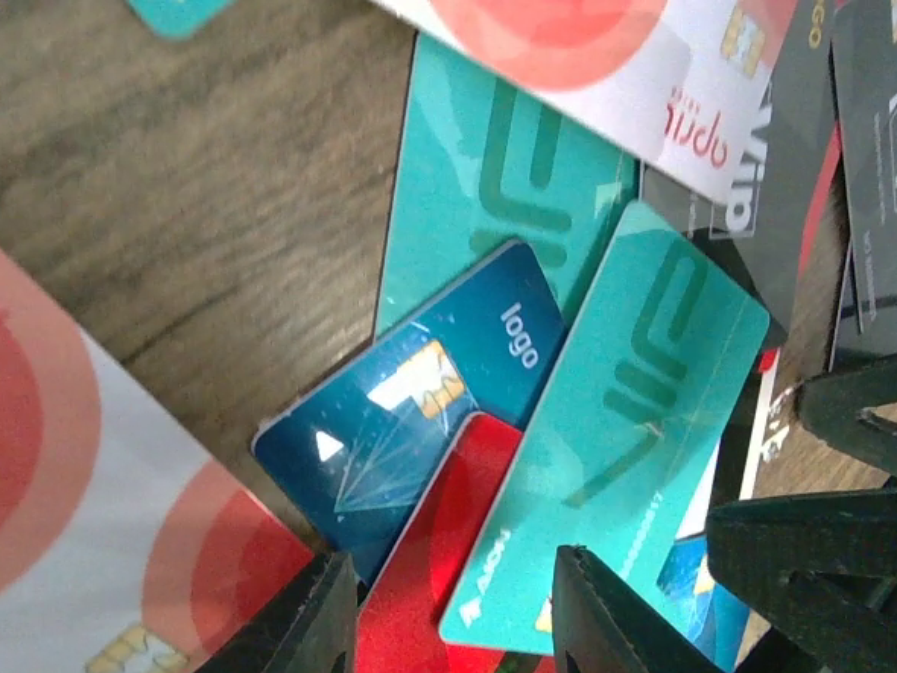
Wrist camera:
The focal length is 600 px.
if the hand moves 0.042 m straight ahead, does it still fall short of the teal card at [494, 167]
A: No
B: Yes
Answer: A
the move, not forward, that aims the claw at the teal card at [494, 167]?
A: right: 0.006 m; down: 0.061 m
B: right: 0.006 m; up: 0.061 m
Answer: B
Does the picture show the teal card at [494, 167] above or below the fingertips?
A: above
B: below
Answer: A
